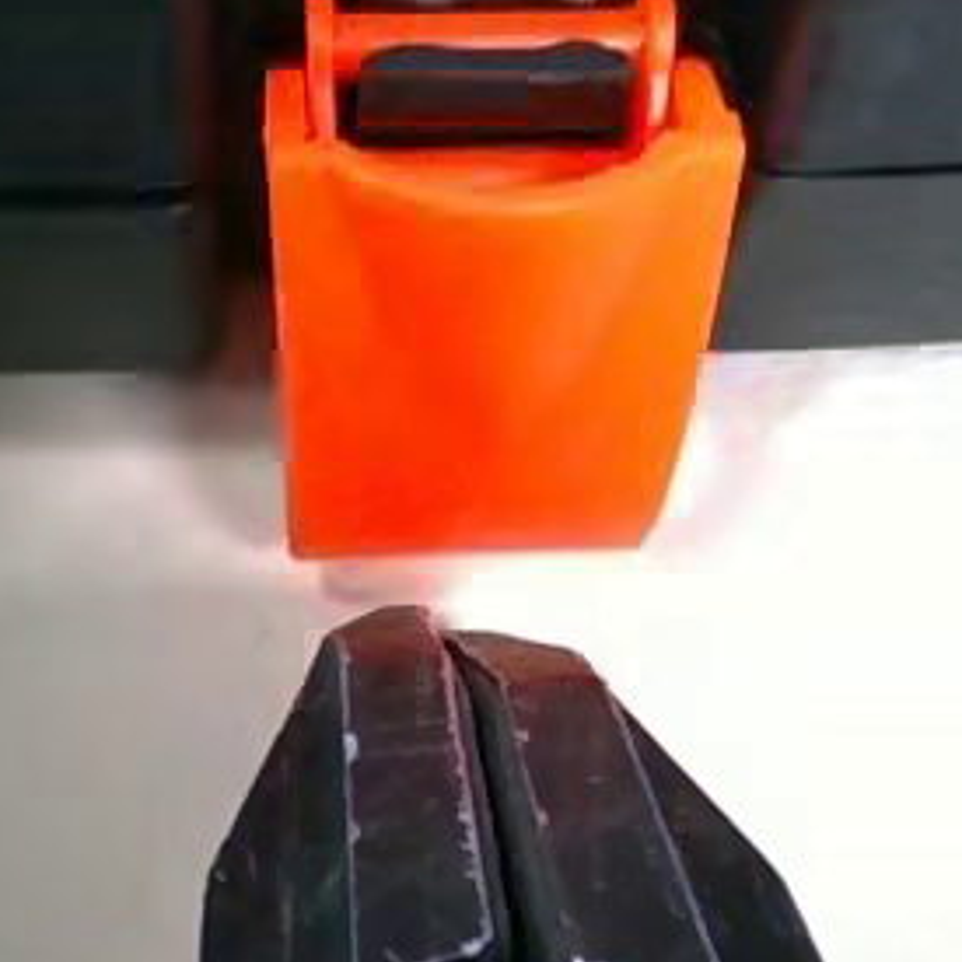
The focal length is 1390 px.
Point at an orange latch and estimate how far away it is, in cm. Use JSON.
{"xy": [487, 306], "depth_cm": 8.3}
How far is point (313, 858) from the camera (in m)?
0.069
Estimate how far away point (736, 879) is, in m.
0.068
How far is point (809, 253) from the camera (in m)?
0.098
